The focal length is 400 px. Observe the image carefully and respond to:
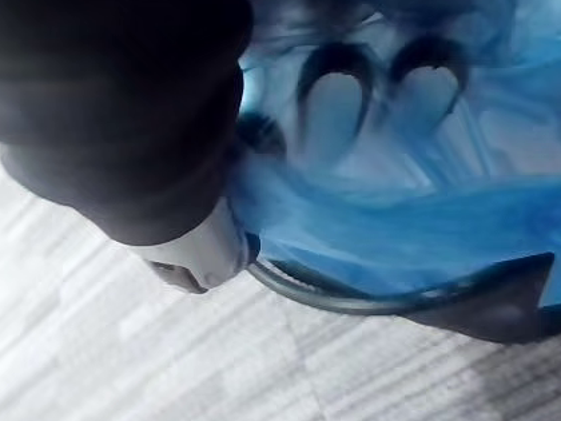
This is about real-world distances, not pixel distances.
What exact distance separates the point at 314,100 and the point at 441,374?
37.0 cm

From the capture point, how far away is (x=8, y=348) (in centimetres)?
93.1

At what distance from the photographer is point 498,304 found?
200 millimetres

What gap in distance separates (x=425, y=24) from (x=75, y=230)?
0.978 metres

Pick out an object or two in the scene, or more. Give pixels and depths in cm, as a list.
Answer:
- bin [504, 317]: 20.2 cm

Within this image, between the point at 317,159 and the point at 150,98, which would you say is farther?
the point at 317,159

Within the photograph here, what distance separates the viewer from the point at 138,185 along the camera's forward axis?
0.081 m

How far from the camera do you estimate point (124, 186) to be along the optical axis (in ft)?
0.262

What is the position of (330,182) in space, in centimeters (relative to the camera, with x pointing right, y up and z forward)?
(1.5, 0.9, 12.0)

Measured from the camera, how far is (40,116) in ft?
0.198

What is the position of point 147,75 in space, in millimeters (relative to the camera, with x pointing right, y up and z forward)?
(-20, 21, 60)

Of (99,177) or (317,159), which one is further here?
(317,159)

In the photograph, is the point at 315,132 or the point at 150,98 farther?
the point at 315,132

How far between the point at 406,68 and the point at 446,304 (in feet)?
0.334

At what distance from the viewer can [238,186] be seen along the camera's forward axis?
11.0 cm

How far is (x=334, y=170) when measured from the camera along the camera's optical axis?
120 millimetres

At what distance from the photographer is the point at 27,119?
0.061 meters
